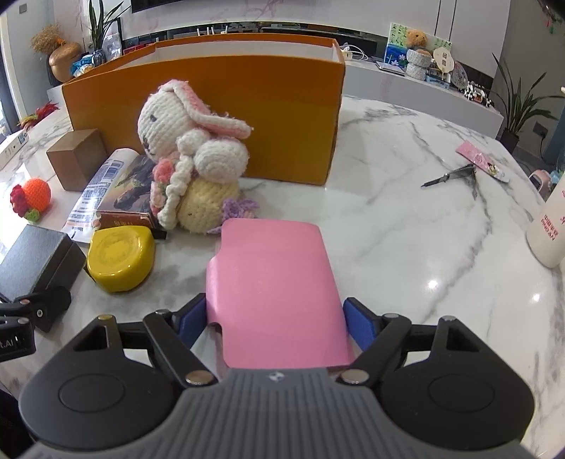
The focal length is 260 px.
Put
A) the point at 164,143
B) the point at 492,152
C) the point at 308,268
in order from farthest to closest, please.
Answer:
the point at 492,152, the point at 164,143, the point at 308,268

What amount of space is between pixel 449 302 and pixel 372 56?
162.6cm

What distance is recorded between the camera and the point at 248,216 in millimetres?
181

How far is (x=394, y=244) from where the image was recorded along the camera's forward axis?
199mm

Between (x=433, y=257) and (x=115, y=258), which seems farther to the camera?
(x=433, y=257)

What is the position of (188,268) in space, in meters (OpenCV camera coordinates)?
(-0.063, 0.021, 0.178)

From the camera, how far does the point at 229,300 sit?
12.1 centimetres

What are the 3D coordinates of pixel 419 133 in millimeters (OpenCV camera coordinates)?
(222, -165, 351)

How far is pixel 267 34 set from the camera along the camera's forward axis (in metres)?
0.296

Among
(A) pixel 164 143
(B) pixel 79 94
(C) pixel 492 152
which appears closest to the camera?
(A) pixel 164 143

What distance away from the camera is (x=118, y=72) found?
17.1 cm

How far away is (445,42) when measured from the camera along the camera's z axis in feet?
3.225

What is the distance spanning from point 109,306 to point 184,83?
16.7 cm

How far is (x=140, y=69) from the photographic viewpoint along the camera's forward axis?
16.9 cm

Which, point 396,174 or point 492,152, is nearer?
point 396,174

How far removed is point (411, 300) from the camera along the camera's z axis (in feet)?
0.543

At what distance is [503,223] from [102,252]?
1.298ft

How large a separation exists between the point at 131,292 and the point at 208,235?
73 millimetres

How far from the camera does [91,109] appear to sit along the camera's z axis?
20.1 centimetres

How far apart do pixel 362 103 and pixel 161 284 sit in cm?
43.5

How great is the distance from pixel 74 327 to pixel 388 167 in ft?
1.092

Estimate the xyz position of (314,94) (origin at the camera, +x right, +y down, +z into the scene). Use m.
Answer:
(0.027, -0.107, 0.175)
